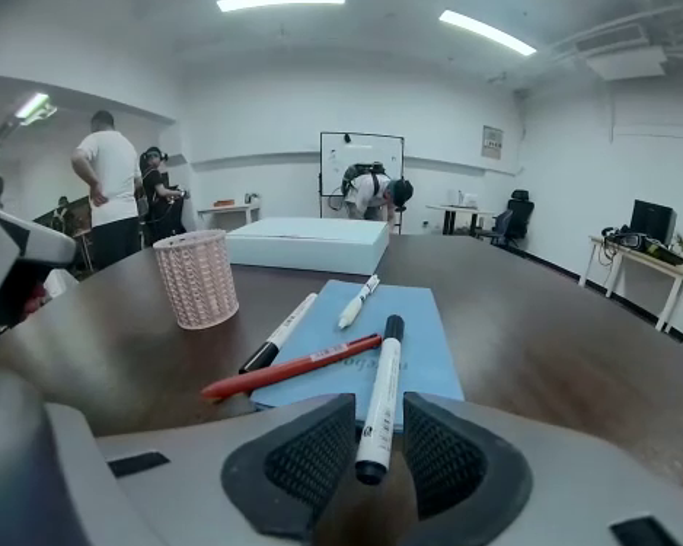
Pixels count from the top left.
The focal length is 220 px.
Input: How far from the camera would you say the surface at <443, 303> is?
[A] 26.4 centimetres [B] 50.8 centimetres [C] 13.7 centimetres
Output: [A] 26.4 centimetres
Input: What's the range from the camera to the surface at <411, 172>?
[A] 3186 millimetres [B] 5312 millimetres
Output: [A] 3186 millimetres
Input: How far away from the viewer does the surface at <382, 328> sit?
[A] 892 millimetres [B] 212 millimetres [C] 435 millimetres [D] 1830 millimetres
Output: [B] 212 millimetres
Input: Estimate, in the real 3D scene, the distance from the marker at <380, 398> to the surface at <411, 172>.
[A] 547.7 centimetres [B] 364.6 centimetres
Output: [B] 364.6 centimetres
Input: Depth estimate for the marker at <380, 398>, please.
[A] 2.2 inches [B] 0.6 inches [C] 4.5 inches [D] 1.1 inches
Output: [C] 4.5 inches
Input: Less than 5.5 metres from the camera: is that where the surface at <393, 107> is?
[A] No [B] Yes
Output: [B] Yes
